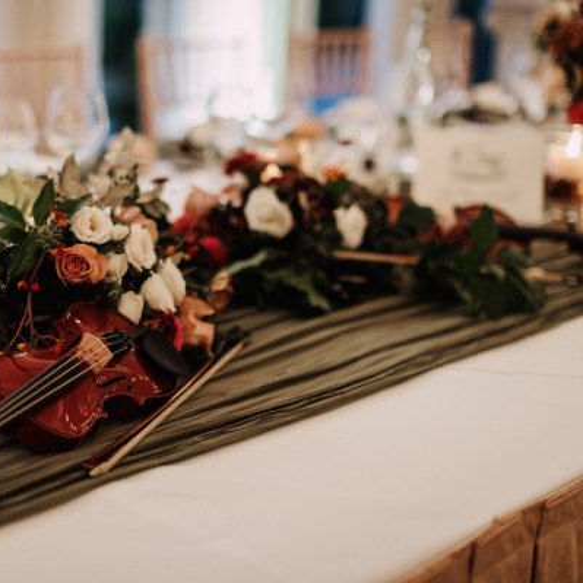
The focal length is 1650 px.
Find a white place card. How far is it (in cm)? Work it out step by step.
Position in the image: (481, 168)
Edges: (415, 159), (542, 177)
Size in pixels = sqrt((542 - 415)^2 + (177 - 159)^2) = 128 px
True size ≈ 17.0 cm
Distance = focal length * true size / size in pixels = 1650 * 17.0 / 128 = 219.1 cm
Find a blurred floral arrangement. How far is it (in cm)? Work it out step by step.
Position in the image: (345, 243)
Edges: (178, 219), (541, 287)
Size in pixels = sqrt((541 - 178)^2 + (287 - 219)^2) = 369 px
True size ≈ 41.7 cm
Distance = focal length * true size / size in pixels = 1650 * 41.7 / 369 = 186.5 cm
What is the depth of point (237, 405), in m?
1.541
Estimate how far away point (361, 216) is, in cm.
185.2
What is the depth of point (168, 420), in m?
1.498
